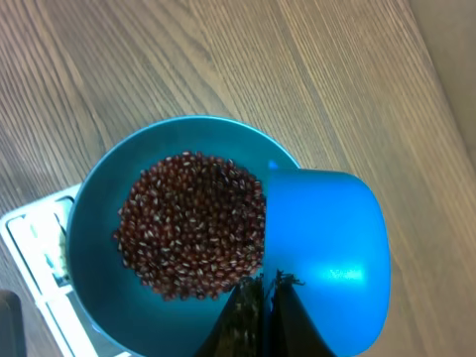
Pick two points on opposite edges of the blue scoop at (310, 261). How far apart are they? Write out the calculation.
True size ≈ 3.8 cm
Endpoints: (265, 259), (390, 266)
Apparent size = √((390 - 265)² + (266 - 259)²) = 125 px
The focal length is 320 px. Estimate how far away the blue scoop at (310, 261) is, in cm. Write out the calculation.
Distance from the camera = focal length × true size / apparent size = 320 × 3.8 / 125 = 9.7 cm
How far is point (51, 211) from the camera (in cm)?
26.4
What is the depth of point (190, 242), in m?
0.26
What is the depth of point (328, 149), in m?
0.35
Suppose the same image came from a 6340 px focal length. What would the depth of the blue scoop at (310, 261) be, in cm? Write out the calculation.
Distance from the camera = focal length × true size / apparent size = 6340 × 3.8 / 125 = 192.7 cm
